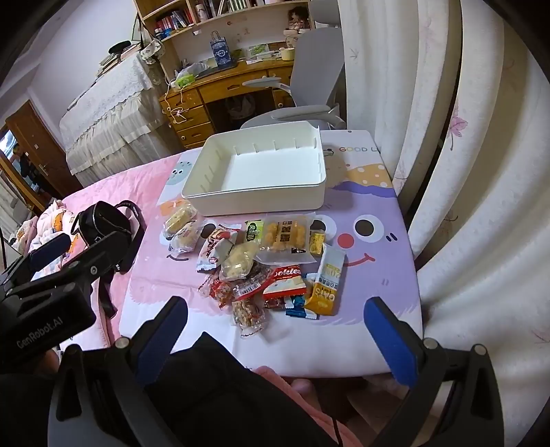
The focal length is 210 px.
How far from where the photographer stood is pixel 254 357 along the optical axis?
1.035 feet

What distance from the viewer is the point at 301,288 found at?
322 mm

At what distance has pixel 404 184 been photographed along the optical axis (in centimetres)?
38.4

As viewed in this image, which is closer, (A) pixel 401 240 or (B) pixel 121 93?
(A) pixel 401 240

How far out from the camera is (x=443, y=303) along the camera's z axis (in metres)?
0.271

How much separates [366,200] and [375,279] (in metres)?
0.182

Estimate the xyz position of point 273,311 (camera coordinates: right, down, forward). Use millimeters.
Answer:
(-3, 131, 352)

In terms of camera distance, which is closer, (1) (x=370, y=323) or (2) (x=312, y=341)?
(1) (x=370, y=323)

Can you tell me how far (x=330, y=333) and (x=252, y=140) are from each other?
518 millimetres

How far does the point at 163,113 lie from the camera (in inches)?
50.49

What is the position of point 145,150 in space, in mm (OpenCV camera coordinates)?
(-1097, -725, 1414)

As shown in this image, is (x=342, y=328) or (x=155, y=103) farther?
(x=155, y=103)

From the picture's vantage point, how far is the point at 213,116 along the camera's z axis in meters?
1.379

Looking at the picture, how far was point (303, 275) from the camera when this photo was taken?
37.4 cm

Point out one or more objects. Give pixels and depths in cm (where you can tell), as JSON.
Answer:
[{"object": "red cookie pack", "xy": [285, 280], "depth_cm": 33.4}, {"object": "dark sleeve", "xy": [223, 395]}, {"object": "yellow oat bar", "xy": [327, 285], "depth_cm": 33.2}, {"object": "bin", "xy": [258, 172], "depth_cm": 53.9}]

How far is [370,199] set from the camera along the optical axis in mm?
431

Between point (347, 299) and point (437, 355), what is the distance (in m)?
0.295

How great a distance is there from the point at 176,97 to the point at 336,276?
1.549 meters
